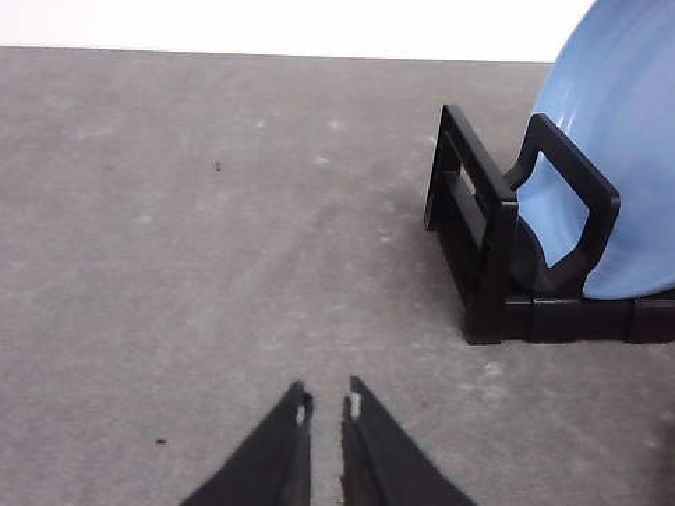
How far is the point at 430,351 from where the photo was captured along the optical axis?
0.31 meters

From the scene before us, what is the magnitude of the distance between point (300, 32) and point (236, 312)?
1.530 feet

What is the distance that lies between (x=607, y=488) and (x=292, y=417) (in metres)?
0.19

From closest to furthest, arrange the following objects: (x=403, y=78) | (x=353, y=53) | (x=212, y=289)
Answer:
(x=212, y=289) → (x=403, y=78) → (x=353, y=53)

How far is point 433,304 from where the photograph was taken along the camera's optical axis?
0.34 meters

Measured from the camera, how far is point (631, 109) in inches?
14.26

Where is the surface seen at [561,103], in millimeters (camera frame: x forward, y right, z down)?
(399, 140, -93)

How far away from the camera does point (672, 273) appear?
0.27 meters

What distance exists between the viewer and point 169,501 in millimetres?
231

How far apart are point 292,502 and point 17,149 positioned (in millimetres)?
459

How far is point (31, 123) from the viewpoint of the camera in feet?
1.68

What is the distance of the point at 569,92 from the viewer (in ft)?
1.30

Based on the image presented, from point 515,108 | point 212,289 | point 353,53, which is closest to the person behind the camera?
point 212,289

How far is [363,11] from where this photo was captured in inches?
27.21

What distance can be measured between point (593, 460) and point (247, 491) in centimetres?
21.7

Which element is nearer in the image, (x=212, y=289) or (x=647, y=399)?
(x=647, y=399)

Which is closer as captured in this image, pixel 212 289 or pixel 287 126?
pixel 212 289

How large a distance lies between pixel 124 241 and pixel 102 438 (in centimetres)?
14.9

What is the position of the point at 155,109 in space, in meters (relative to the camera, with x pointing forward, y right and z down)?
(0.554, -0.160, -0.126)

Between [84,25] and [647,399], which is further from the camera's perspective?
[84,25]

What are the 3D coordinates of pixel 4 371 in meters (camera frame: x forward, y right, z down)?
(0.280, -0.147, 0.052)

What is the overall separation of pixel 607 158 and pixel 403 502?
33.3 cm

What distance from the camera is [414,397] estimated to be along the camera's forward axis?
0.28m
